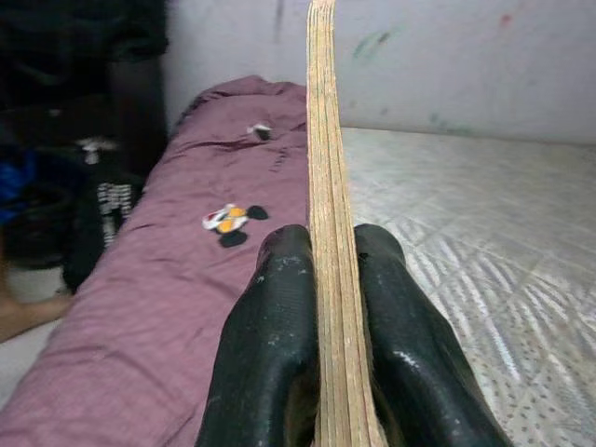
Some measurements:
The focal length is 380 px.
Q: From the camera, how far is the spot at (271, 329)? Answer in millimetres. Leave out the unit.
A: 61
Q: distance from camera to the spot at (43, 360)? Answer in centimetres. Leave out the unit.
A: 48.6
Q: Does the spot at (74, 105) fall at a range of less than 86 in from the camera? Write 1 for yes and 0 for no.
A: 1
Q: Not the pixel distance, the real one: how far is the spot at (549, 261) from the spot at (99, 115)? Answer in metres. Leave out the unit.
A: 1.103
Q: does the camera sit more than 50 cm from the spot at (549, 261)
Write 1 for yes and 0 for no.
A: 1
